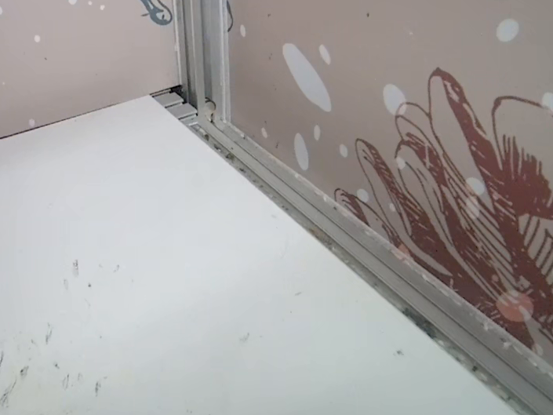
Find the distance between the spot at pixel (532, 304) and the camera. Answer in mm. 327mm
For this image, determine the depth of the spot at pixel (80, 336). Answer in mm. 265mm
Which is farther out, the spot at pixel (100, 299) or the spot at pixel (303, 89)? the spot at pixel (303, 89)
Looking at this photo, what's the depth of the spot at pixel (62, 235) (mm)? 326mm
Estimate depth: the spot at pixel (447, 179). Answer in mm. 346mm
